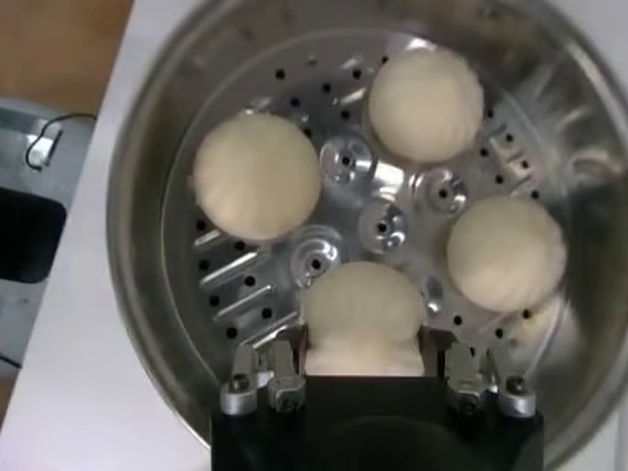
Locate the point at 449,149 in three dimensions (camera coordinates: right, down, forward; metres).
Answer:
(0.087, -0.055, 0.263)

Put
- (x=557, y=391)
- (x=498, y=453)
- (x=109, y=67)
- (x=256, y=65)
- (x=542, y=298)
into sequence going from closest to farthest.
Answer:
1. (x=498, y=453)
2. (x=557, y=391)
3. (x=542, y=298)
4. (x=256, y=65)
5. (x=109, y=67)

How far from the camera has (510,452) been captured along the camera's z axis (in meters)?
0.123

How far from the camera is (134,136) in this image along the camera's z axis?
208 millimetres

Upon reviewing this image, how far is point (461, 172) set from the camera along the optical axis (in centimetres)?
28.2

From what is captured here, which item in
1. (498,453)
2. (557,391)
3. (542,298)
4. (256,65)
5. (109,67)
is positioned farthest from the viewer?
(109,67)

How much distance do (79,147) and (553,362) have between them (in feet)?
3.250

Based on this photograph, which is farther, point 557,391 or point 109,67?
point 109,67

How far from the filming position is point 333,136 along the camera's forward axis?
0.284 metres

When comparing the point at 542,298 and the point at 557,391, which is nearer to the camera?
the point at 557,391

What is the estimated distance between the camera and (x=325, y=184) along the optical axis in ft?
0.920

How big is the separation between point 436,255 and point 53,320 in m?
0.346

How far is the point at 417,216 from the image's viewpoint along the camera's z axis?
27.7cm

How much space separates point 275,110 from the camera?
0.938 feet

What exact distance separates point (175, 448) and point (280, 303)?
21.5 centimetres

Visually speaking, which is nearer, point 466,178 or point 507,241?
point 507,241

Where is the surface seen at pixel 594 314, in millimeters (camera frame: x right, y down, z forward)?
(157, 44, 222)

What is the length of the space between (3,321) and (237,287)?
82.6cm

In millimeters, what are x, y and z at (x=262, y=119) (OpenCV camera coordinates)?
(-30, -69, 251)

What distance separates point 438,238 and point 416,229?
1.6 centimetres

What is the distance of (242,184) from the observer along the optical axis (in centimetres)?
23.7

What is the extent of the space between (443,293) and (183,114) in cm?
19.8

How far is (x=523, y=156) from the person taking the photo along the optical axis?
281mm
